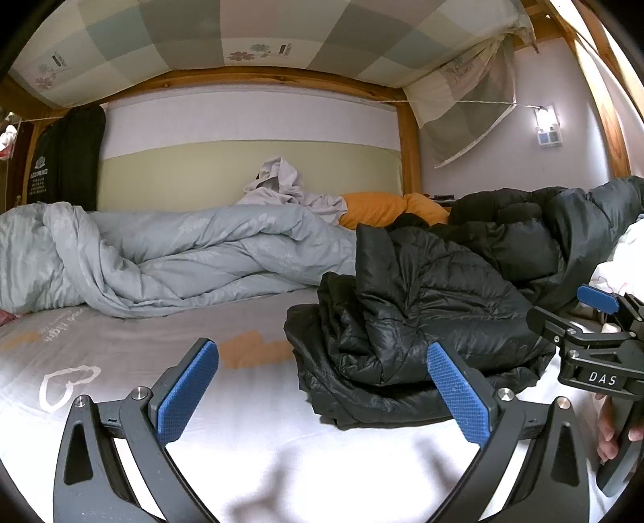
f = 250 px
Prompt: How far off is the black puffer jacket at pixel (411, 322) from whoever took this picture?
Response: 197 millimeters

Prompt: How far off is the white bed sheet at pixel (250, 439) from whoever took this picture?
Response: 181 millimeters

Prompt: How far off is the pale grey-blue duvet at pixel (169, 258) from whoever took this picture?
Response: 548 millimeters

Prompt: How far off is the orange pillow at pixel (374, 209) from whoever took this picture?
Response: 910 millimeters

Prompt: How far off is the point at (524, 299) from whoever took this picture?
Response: 212 millimeters

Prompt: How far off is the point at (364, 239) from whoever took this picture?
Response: 229 millimeters

